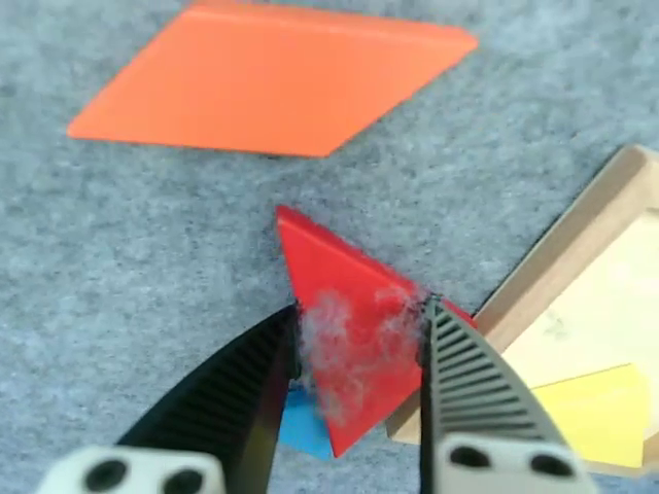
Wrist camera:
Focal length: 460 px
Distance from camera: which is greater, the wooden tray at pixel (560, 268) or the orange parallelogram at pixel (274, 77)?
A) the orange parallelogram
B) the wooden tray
B

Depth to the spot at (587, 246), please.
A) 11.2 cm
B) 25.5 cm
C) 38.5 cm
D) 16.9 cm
A

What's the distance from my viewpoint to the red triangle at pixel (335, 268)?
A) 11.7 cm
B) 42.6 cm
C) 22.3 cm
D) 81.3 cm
A

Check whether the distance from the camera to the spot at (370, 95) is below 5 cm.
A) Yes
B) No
B

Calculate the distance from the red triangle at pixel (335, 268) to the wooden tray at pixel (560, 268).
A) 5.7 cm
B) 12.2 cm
A

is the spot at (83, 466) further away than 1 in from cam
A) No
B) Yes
B

